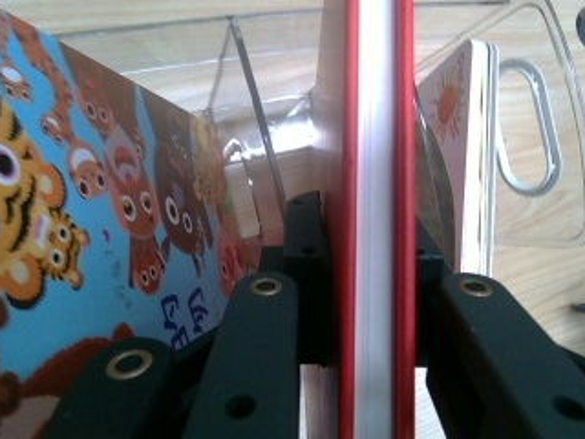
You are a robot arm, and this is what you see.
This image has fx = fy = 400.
Operator: From the camera's point of view, how much farther is the handle cut-out located at 547,138 than the red book located at 375,110?
Robot: ~140 mm
Operator: Between the point at 79,229 and the point at 393,370, which is at greater depth?
Robot: the point at 79,229
Operator: Let me know the depth of the point at 574,150.
Robot: ~203 mm
Operator: What's the range from the camera to the point at 392,377?
Robot: ~67 mm
Operator: Estimate how far from the lens the point at 487,317 is.
Robot: ~65 mm
Operator: Say the depth of the point at 8,127.
Robot: ~88 mm
Operator: distance camera the point at 359,61
Robot: ~75 mm
Operator: Report the point-to-point distance between the point at 574,150 and the red book located at 375,110.
Robot: ~186 mm
